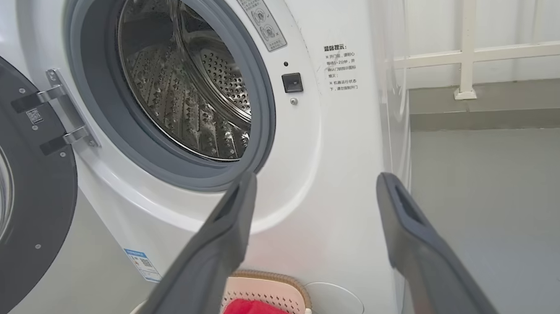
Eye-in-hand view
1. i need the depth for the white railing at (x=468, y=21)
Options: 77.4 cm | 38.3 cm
77.4 cm
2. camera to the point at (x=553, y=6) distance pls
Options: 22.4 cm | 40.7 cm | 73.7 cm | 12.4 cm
73.7 cm
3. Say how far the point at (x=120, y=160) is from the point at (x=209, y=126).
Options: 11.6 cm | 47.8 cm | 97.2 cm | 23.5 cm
23.5 cm
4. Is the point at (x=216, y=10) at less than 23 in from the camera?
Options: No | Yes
Yes
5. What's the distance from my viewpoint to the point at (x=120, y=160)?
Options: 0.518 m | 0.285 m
0.518 m
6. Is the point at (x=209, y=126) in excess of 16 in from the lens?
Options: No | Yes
Yes
